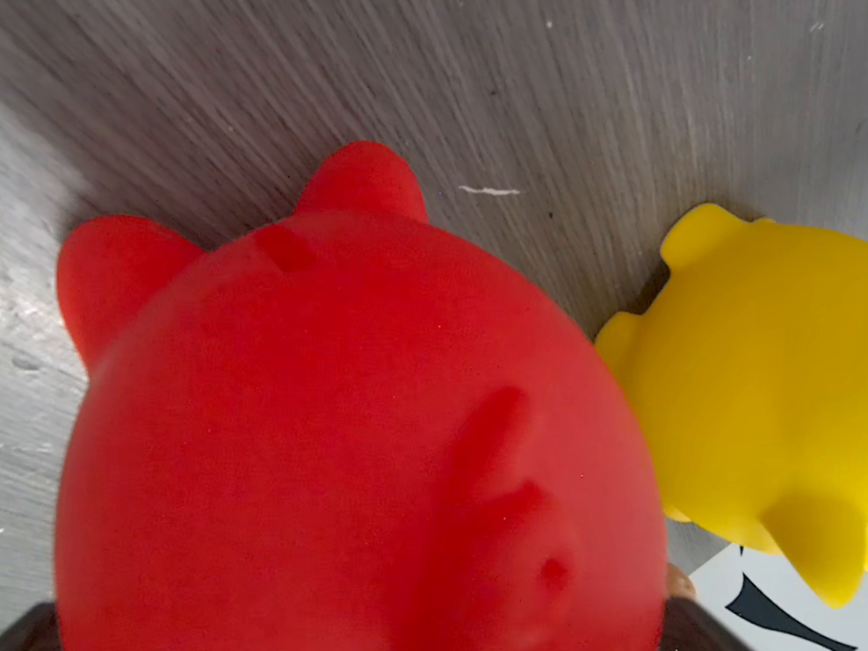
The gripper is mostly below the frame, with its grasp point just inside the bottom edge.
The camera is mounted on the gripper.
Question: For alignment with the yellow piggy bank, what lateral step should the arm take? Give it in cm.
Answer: 13.8 cm to the right

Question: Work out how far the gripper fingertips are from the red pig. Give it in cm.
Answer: ~3.5 cm

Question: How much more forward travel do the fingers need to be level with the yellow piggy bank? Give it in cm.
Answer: ~9.1 cm

